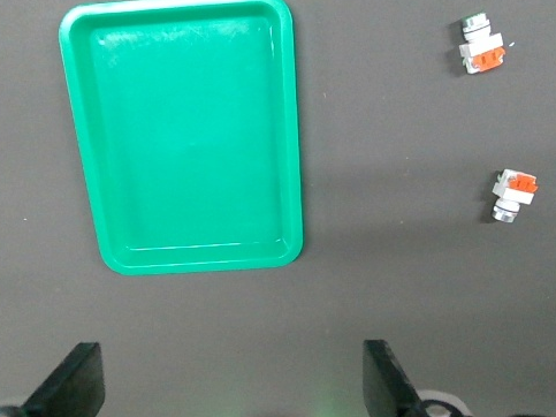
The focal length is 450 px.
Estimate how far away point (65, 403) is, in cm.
12.3
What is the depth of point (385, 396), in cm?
12.1
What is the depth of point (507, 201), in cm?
55.6
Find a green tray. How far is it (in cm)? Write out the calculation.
Pixel: (181, 82)
Opposite edges: (78, 143), (297, 126)
Size in the image = sqrt((297 - 78)^2 + (143 - 126)^2) = 220 px
True size: about 26.3 cm
Depth = focal length * true size / size in the image = 450 * 26.3 / 220 = 53.8 cm
